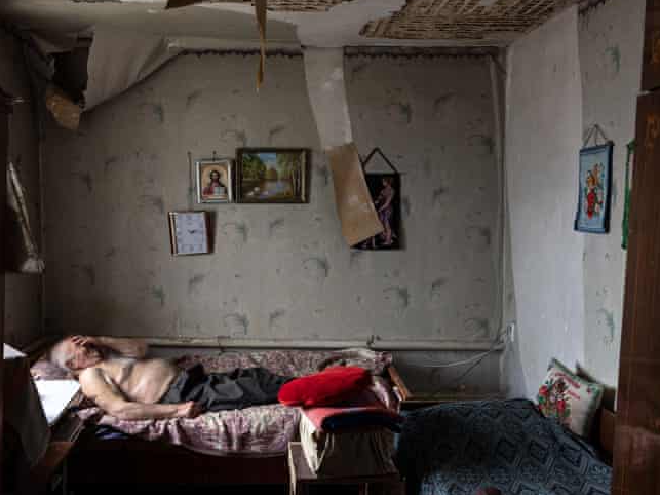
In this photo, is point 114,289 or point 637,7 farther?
point 114,289

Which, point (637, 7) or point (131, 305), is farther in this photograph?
point (131, 305)

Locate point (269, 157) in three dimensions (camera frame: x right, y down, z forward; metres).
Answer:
(-0.42, -0.62, 4.64)

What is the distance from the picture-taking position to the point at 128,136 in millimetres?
4600

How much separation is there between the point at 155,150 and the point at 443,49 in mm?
2109

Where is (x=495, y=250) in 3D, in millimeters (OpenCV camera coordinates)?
(1150, 16, 4815)

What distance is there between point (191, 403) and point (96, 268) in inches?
54.0

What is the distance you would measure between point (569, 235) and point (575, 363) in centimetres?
68

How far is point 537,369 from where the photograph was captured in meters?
4.25

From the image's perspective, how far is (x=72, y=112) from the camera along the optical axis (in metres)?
4.28

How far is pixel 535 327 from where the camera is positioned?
4.29m

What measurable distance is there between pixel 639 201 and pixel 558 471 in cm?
241

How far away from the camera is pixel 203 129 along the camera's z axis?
4.62 m

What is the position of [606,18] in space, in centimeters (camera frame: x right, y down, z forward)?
(134, -111, 334)

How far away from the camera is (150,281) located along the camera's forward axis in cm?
468

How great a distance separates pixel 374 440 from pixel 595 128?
1.90 meters

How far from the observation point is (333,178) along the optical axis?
4686mm

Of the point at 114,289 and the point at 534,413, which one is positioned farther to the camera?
the point at 114,289

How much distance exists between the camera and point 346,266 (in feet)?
15.6

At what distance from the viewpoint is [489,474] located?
2.98 meters

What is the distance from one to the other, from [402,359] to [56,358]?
90.9 inches
